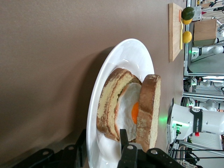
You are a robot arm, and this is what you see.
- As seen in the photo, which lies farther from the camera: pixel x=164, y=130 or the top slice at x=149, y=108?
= pixel x=164, y=130
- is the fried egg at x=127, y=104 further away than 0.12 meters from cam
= Yes.
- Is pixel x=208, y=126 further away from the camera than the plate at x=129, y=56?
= Yes.
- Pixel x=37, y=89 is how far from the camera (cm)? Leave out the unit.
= 11.3
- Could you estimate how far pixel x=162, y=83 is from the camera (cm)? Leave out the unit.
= 52.6
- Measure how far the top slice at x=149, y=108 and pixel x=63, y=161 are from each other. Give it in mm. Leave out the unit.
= 112
